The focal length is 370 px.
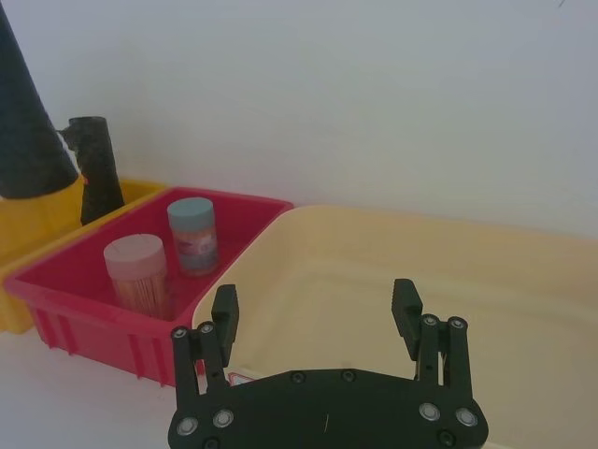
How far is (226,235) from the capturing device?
484mm

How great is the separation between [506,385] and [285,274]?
229mm

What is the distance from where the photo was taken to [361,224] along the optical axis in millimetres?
414

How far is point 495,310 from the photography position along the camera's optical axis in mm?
372

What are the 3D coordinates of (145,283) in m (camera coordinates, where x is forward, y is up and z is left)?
(0.320, -0.052, 0.136)

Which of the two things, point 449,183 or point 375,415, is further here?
point 449,183

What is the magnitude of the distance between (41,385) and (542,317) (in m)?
0.46

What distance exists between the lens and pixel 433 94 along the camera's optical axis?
1.138 ft

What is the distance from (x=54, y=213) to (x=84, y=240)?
0.678ft

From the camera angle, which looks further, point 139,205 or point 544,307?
point 139,205

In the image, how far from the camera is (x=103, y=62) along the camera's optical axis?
0.47 meters

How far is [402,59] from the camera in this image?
0.34 metres

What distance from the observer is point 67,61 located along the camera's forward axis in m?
0.49

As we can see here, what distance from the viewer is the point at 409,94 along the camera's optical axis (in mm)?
355

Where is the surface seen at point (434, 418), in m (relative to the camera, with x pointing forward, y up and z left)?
(0.102, -0.054, -0.037)

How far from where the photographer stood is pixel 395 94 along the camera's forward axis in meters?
0.36

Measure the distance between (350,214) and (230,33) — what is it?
23.7cm

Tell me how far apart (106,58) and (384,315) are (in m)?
0.46

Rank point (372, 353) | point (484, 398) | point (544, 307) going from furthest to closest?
point (544, 307) > point (372, 353) > point (484, 398)

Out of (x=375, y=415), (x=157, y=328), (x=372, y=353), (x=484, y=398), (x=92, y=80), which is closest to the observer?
(x=375, y=415)

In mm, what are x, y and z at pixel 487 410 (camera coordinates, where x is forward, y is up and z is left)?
(278, -142, -143)

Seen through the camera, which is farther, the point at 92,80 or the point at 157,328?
the point at 92,80

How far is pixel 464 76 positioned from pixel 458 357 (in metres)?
0.29
